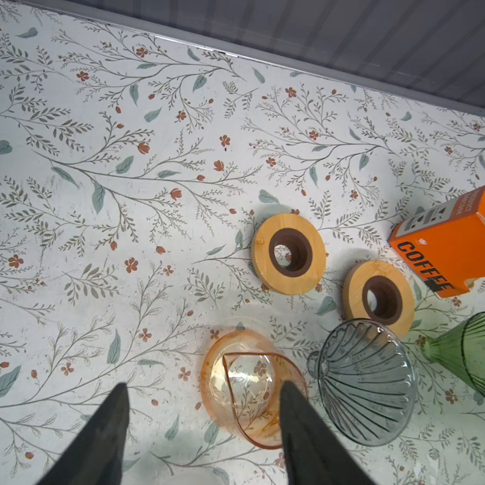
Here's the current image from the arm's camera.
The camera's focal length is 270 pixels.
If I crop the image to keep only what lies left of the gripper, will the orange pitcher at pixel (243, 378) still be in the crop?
No
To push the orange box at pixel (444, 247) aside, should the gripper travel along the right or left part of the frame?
Right
